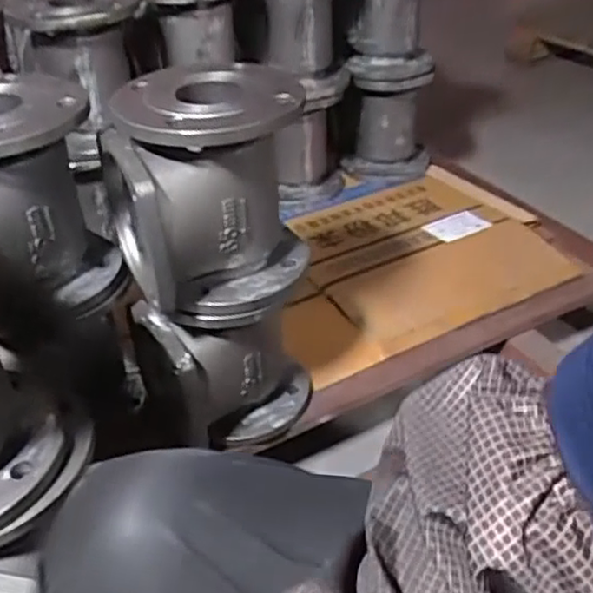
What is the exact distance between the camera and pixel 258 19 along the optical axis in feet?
3.544

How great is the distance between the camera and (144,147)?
621mm

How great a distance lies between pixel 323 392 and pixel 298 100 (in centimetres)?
40.7

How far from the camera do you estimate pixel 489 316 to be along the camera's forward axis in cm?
100.4

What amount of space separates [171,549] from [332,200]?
1.066 metres

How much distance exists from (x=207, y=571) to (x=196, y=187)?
1.333ft

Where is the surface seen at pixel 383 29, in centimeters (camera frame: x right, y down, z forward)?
(15.6, -48.1, 123.7)

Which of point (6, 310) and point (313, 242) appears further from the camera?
point (313, 242)

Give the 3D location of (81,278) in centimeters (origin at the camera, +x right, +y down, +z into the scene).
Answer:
(-23.5, -2.0, 74.4)

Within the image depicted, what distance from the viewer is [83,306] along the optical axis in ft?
2.349

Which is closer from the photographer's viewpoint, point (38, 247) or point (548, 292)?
point (38, 247)

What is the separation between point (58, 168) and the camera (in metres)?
0.673

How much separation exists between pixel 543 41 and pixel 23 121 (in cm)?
193.9

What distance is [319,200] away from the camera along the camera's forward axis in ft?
4.303

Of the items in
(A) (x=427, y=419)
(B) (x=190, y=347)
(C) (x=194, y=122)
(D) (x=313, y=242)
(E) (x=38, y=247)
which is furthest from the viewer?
(D) (x=313, y=242)

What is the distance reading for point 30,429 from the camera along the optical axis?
1.862 ft

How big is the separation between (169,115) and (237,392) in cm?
33.1

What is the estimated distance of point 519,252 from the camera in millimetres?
1148

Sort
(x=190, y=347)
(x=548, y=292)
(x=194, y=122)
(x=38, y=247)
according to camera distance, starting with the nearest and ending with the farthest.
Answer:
1. (x=194, y=122)
2. (x=38, y=247)
3. (x=190, y=347)
4. (x=548, y=292)

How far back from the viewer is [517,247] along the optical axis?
45.59 inches

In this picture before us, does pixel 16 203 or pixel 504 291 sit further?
pixel 504 291

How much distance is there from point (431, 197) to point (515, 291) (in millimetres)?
299

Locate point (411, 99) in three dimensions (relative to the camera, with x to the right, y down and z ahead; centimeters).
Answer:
(22.4, -38.5, 134.1)
